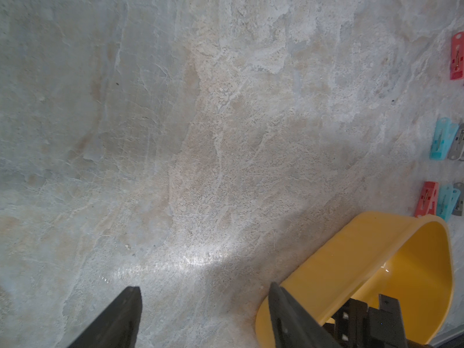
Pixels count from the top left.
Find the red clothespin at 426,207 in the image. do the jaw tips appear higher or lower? The jaw tips are lower in the image.
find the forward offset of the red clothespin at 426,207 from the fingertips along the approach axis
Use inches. Something like 7 in.
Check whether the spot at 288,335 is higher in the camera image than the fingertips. No.
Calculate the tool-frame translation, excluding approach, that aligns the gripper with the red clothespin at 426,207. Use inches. It's 13 in right and 3 in down.
